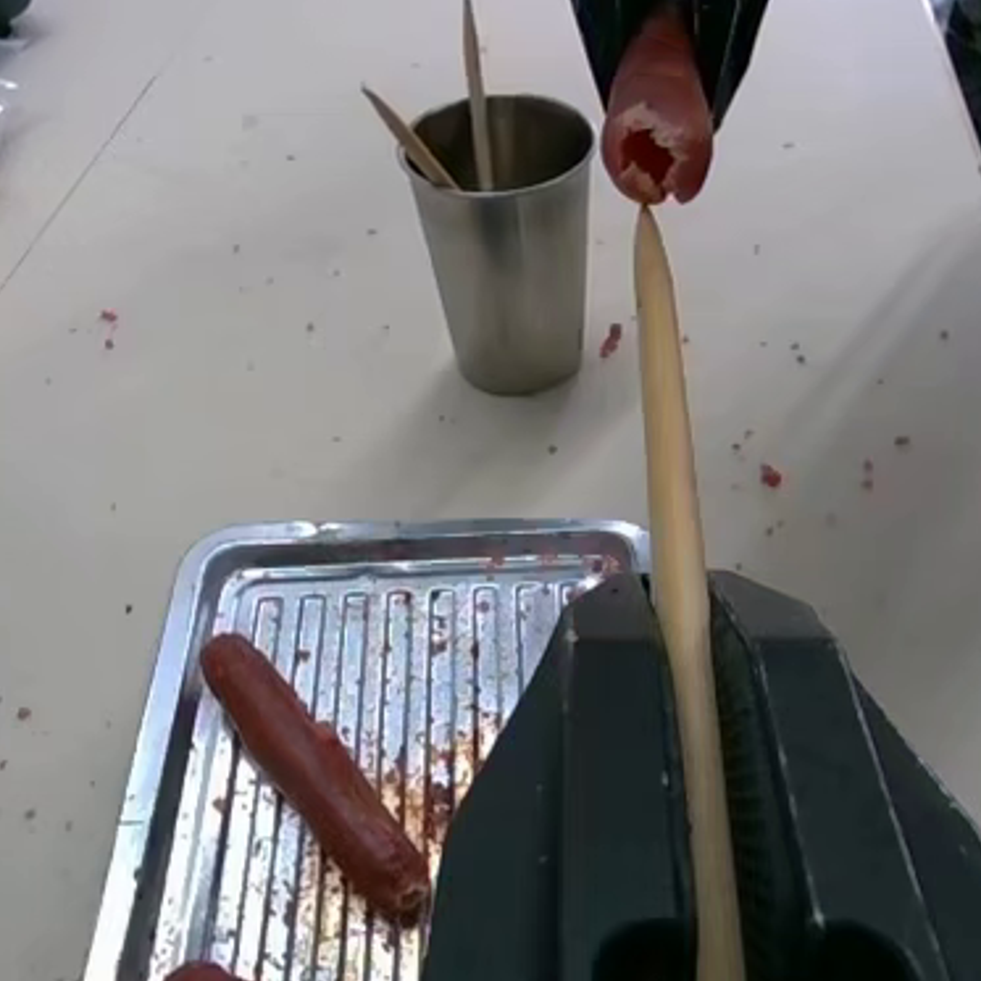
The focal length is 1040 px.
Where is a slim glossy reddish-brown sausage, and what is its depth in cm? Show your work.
Position in the image: (298, 750)
Edges: (288, 799), (348, 752)
Size in pixels = sqrt((348 - 288)^2 + (799 - 752)^2) = 76 px
Real size ≈ 1.7 cm
Distance = focal length * real size / size in pixels = 1040 * 1.7 / 76 = 23.3 cm
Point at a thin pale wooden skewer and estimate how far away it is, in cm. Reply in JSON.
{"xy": [479, 103], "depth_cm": 31.3}
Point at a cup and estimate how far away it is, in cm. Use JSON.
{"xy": [508, 248], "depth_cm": 30.7}
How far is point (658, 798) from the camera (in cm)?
6.5
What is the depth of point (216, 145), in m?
0.487
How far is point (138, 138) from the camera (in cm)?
49.5
